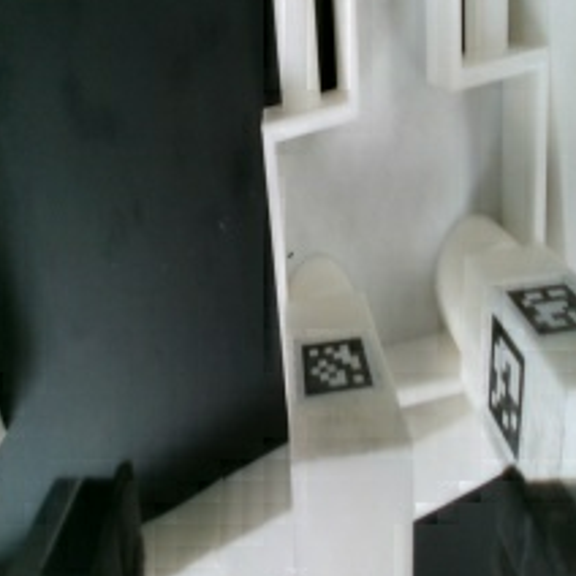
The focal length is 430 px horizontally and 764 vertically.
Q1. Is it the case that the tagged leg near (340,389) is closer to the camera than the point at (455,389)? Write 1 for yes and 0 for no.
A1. 1

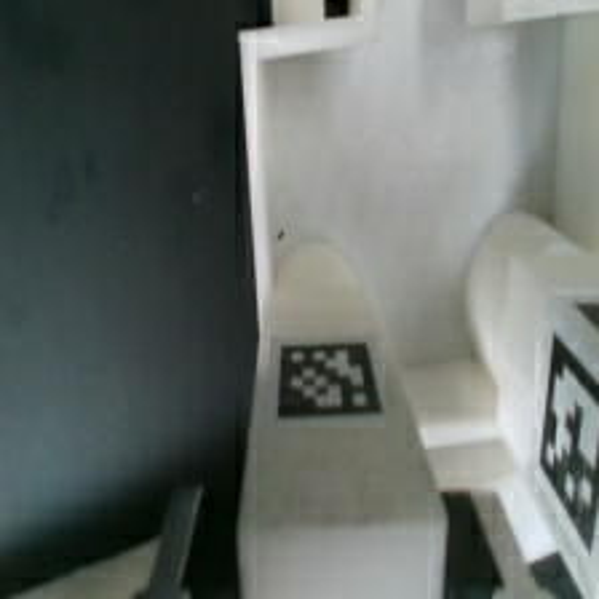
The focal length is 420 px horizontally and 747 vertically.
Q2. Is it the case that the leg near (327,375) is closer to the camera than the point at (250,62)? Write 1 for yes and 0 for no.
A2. 1

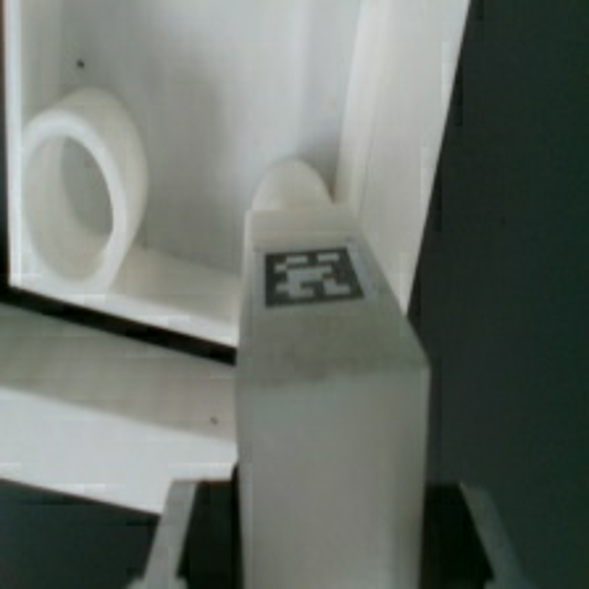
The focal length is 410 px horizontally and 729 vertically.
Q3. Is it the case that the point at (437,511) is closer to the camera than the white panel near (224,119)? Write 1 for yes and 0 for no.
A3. 1

